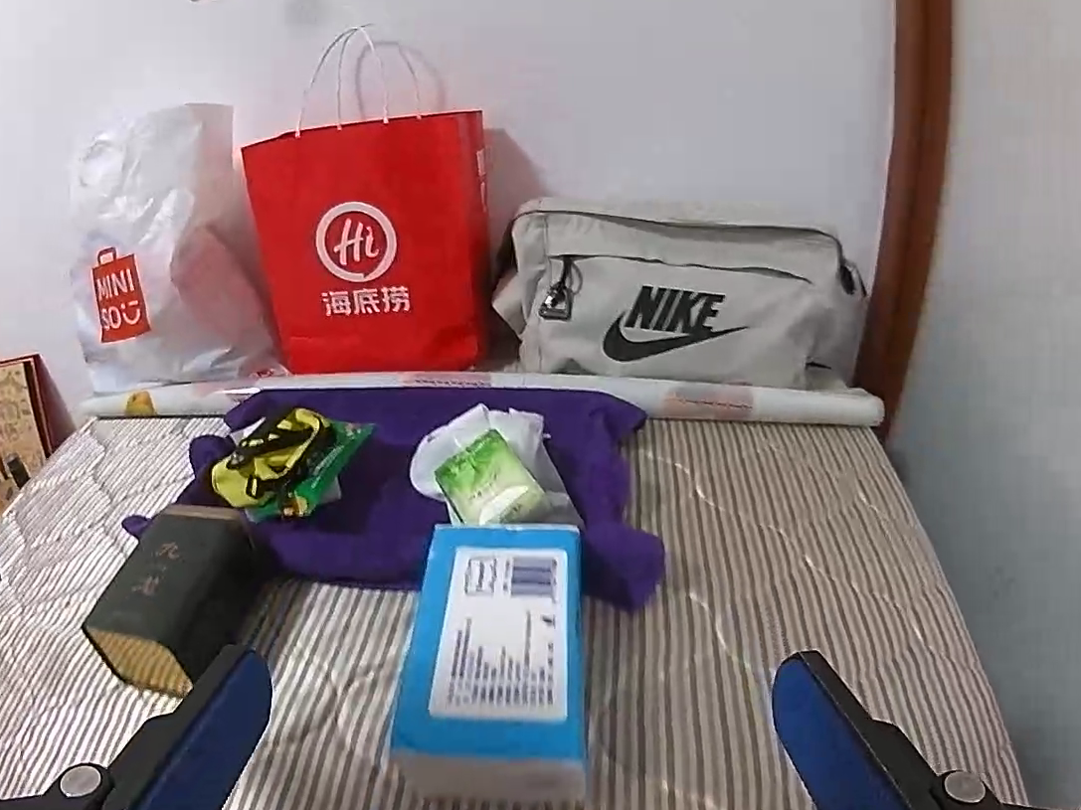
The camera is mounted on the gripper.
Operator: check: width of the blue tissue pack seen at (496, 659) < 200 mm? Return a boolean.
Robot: true
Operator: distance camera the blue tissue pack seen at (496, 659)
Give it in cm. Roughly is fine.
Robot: 30
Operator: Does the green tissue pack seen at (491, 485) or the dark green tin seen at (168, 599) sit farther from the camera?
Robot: green tissue pack
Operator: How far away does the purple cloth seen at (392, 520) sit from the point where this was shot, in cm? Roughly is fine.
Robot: 46
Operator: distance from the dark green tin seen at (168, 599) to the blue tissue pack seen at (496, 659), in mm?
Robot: 205
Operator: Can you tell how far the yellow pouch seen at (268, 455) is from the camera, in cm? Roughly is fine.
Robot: 45
